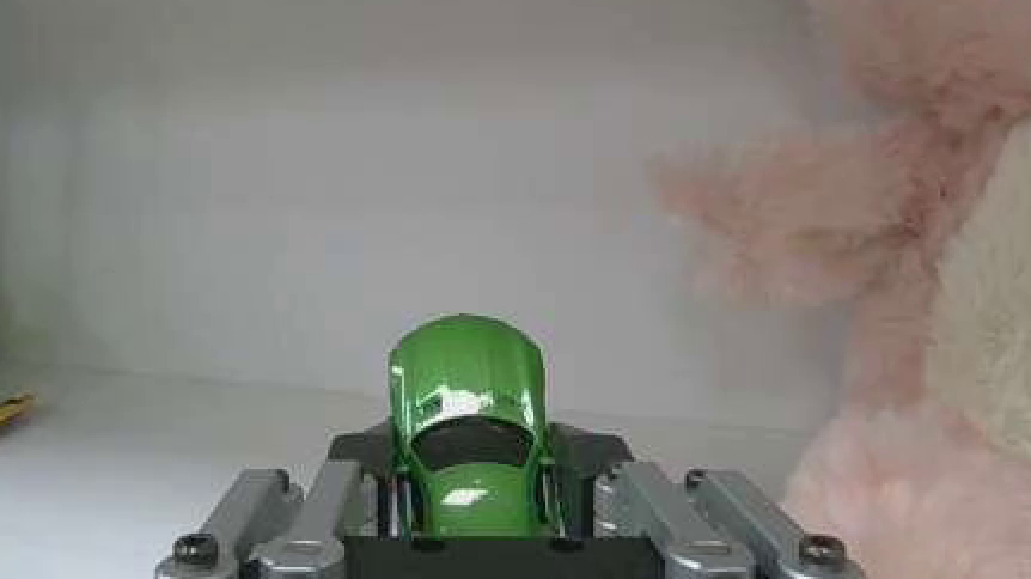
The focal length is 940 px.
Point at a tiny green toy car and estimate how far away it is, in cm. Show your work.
Location: (470, 376)
Edge pixels: (394, 435), (547, 420)
Span in pixels = sqrt((547 - 394)^2 + (435 - 420)^2) = 154 px
Actual span: about 3.5 cm
Depth = focal length * actual span / span in pixels = 940 * 3.5 / 154 = 21.4 cm
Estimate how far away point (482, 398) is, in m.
0.215
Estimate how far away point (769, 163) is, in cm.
28.0
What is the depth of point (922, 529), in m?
0.215
